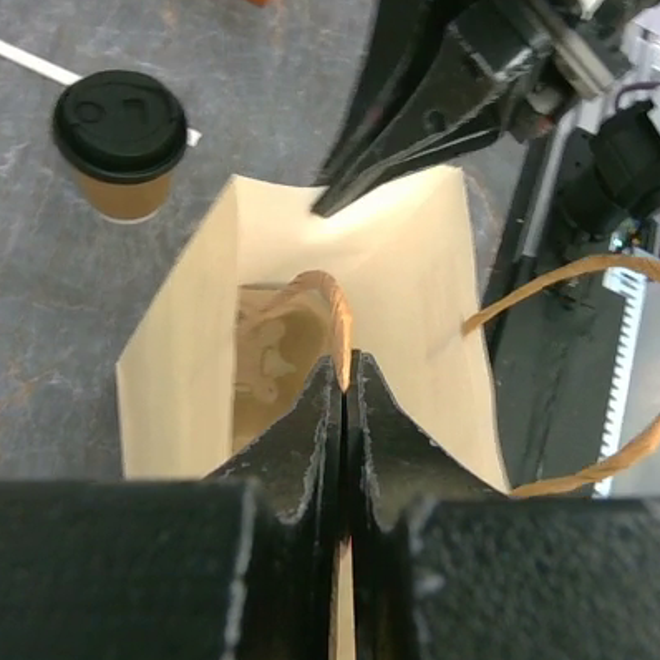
The paper bag at (x=397, y=249) sits 16.0 cm from the gripper's fingertips.
To center on the black lid, the arm must translate left.
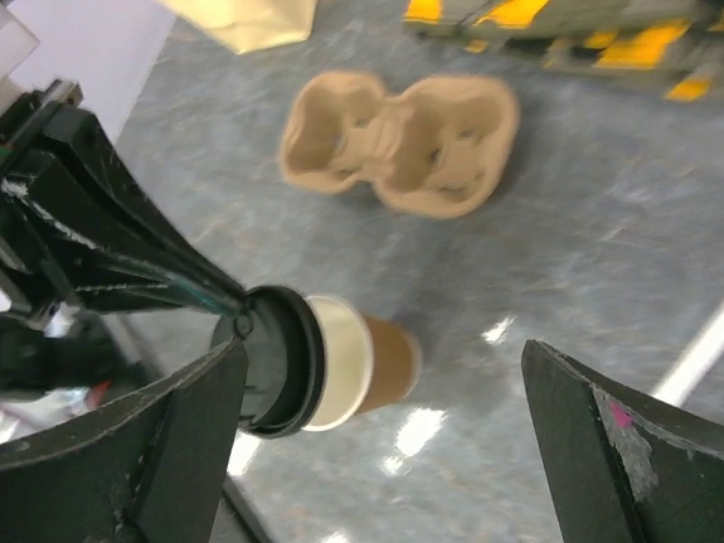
The kraft cup sits 15.8 cm from the gripper's fingertips.
To center on the black lid at (x=282, y=342), the arm must translate left.
